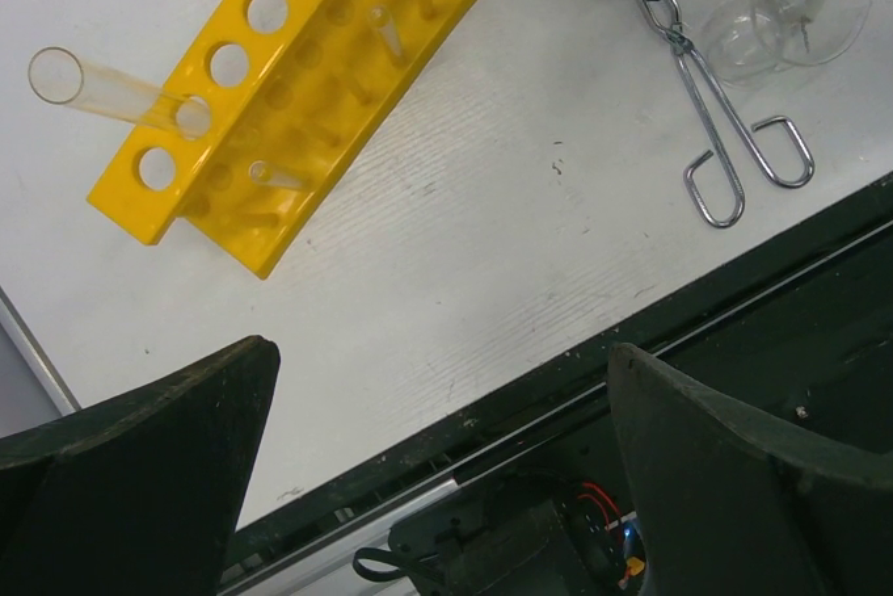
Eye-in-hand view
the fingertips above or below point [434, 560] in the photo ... above
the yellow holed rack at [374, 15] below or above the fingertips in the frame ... above
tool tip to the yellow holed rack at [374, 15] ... 20.1 cm
